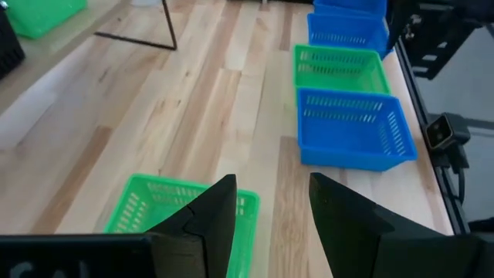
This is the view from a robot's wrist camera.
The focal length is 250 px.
> In the gripper's own coordinates, how far up or down is the green basket at (336,69) from its approach axis in cm? A rough figure will do.
Offset is 2 centimeters up.
> Report the depth value at the green basket at (336,69). Measure in cm. A rough figure will do.
49 centimeters or so.
> how much to nudge the hand left or right for the green basket at (336,69)
Measure in cm. A rough figure will do.
Roughly 16 centimeters to the right.
> Identify whether the blue basket at (353,132) is left or right of the gripper in the image.
Pretty sure it's right.
> I need the approach-axis distance from the fingertips to the blue basket at (353,132). Measure in cm. A rough figure will do.
It's 30 centimeters.
